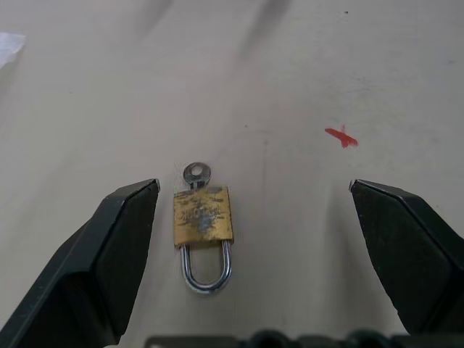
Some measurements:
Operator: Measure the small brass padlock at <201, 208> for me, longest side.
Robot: 5.4 centimeters
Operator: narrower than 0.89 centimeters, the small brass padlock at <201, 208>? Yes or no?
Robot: No
